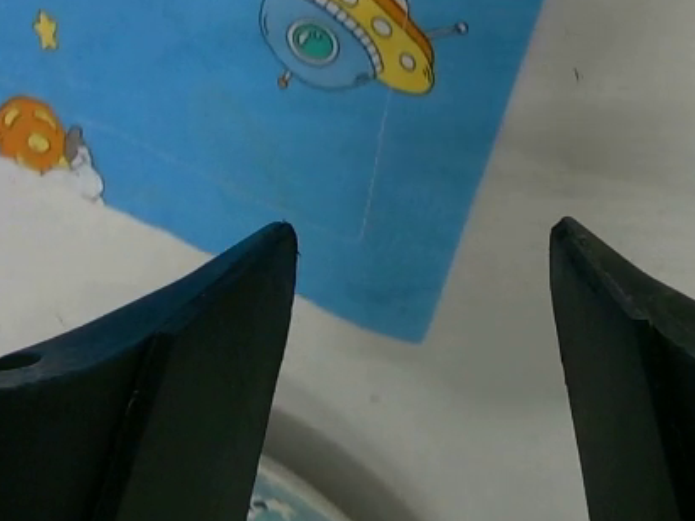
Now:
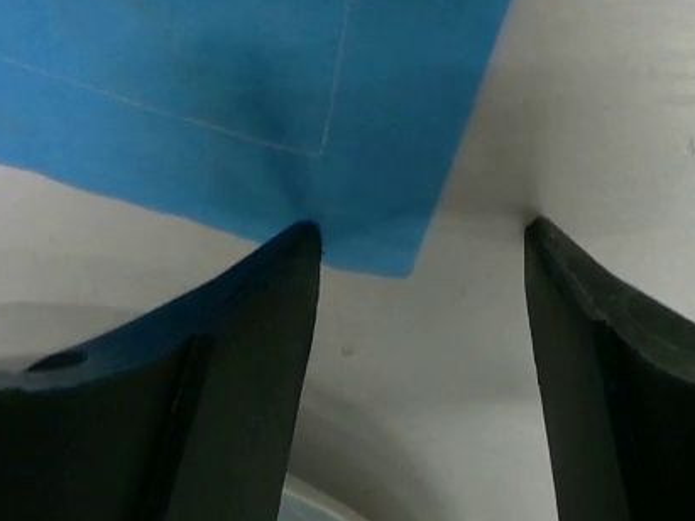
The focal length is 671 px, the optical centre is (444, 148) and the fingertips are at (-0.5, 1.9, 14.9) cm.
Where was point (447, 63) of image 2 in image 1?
[448, 186]
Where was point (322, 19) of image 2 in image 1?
[364, 146]
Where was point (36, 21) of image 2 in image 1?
[183, 131]
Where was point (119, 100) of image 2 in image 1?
[228, 188]
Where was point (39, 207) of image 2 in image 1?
[168, 255]
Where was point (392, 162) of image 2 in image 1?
[409, 252]
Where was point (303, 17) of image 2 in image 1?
[351, 144]
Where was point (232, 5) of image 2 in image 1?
[306, 132]
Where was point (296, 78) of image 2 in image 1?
[345, 186]
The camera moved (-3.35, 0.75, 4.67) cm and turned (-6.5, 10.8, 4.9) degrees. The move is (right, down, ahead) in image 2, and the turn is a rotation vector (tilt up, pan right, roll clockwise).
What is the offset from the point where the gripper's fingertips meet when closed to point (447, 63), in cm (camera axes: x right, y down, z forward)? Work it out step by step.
In image 1: (448, 186)
Lens distortion: small
Corrected for the turn = (448, 186) rotated by (6.5, -10.8, -4.9) degrees = (320, 115)
Disparity in x = 320 - 447 = -127 px
Pixels from centre = 320 - 444 = -124 px
Depth = (focal length * move right - pixels from centre * move ahead) / disparity = (671 * (-3.35) - (-124) * 4.67) / (-127) = (-2247.85 - (-579.08)) / (-127) = -1668.77 / (-127) = 13.1 cm
Right of the camera = (x - centre x) * depth / focal length = (447 - 444) * 13.1 / 671 = 0.1 cm
Down from the camera = (y - centre y) * depth / focal length = (63 - 148) * 13.1 / 671 = -1.7 cm
From the fingertips = (right, down, depth) - fingertips = (0.1, -1.7, 13.1) - (-0.5, 1.9, 14.9) = (0.6, -3.6, -1.8) cm
Would the fingertips close on that exact spot? no
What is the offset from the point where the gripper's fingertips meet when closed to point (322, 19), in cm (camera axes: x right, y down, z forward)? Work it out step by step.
In image 1: (364, 146)
Lens distortion: small
Corrected for the turn = (364, 146) rotated by (6.5, -10.8, -4.9) degrees = (227, 81)
Disparity in x = 227 - 322 = -95 px
Pixels from centre = 227 - 444 = -217 px
Depth = (focal length * move right - pixels from centre * move ahead) / disparity = (671 * (-3.35) - (-217) * 4.67) / (-95) = (-2247.85 - (-1013.39)) / (-95) = -1234.46 / (-95) = 13.0 cm
Right of the camera = (x - centre x) * depth / focal length = (322 - 444) * 13.0 / 671 = -2.4 cm
Down from the camera = (y - centre y) * depth / focal length = (19 - 148) * 13.0 / 671 = -2.5 cm
From the fingertips = (right, down, depth) - fingertips = (-2.4, -2.5, 13.0) - (-0.5, 1.9, 14.9) = (-1.9, -4.4, -1.9) cm
Would the fingertips close on that exact spot? no
